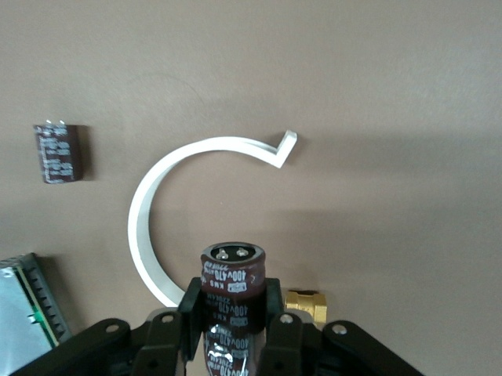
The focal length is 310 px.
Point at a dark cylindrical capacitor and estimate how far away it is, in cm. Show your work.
Location: (60, 157)
Endpoints: (55, 123), (63, 182)
Size in pixels = sqrt((63 - 55)**2 + (182 - 123)**2) = 60 px
True size ~ 4.6 cm
Depth = focal length * true size / size in pixels = 310 * 4.6 / 60 = 23.8 cm
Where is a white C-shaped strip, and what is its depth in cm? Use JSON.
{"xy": [161, 285], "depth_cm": 26.4}
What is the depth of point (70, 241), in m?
0.280
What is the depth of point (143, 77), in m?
0.244
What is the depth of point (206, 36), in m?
0.234
